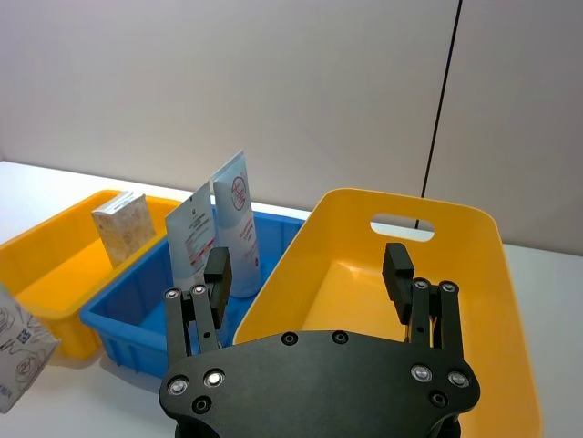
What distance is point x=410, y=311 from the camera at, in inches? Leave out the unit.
6.0
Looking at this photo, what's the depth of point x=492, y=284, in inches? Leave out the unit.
13.7
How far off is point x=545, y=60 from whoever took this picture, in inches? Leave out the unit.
17.4
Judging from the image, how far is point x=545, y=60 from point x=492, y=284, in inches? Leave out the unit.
11.9
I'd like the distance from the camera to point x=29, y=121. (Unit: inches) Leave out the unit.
30.2
